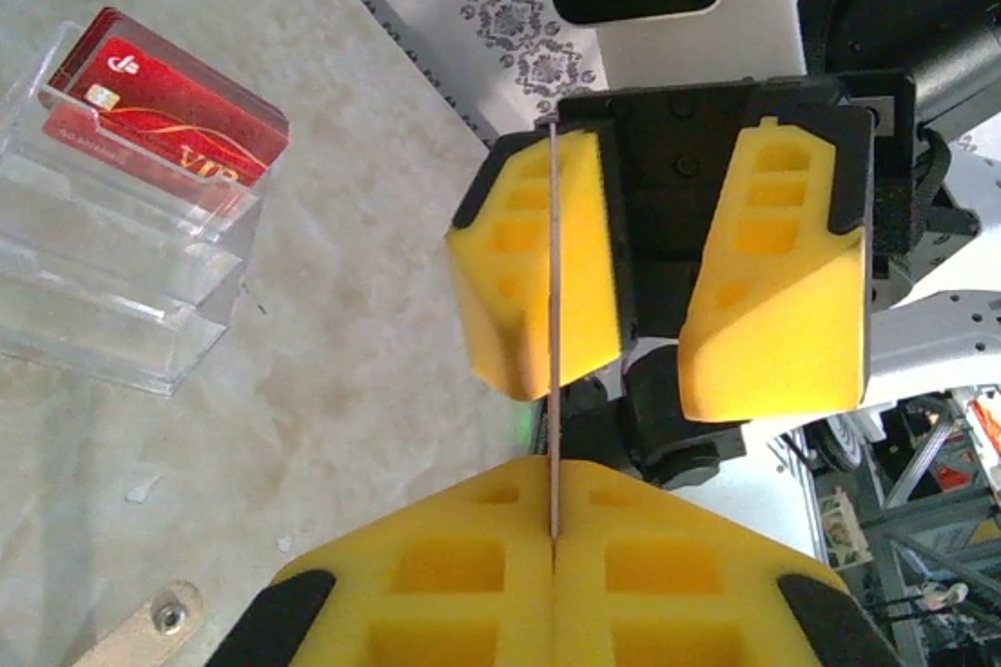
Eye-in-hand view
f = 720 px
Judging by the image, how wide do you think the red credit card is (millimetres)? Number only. 58
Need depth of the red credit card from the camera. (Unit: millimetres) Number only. 301
